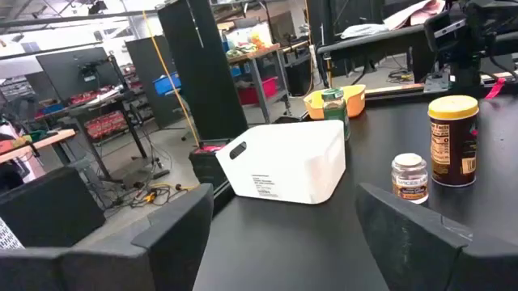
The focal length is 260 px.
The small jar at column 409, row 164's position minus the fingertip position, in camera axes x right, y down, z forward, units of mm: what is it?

(168, 1, 205)

